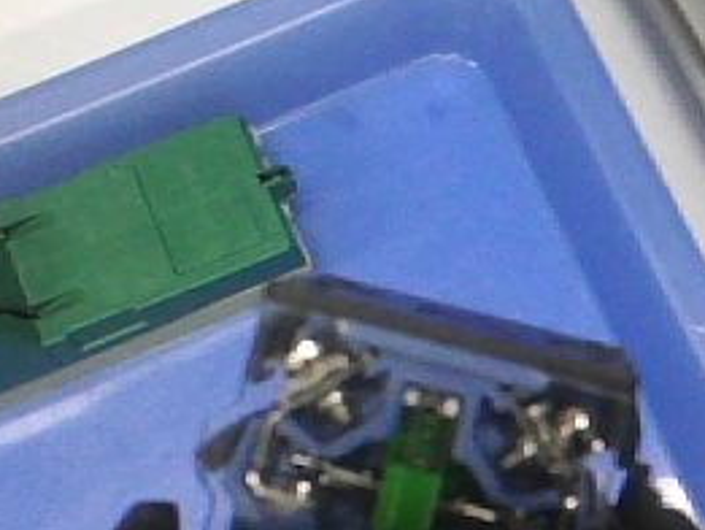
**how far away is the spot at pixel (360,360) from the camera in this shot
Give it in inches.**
around 4.5 inches

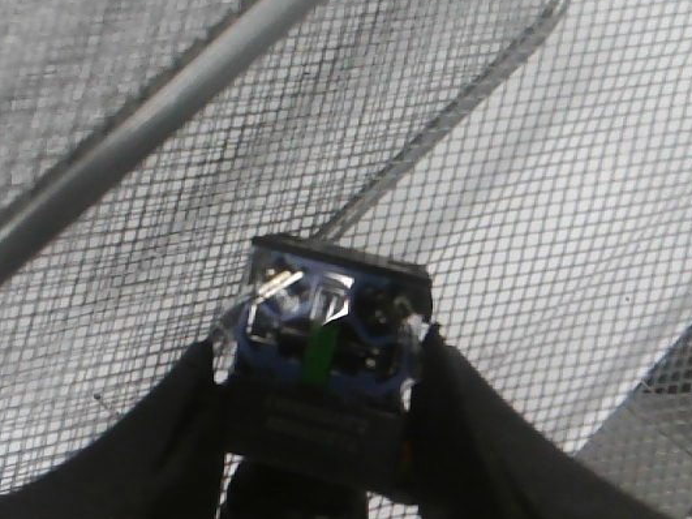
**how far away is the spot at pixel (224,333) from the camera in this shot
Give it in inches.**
around 4.8 inches

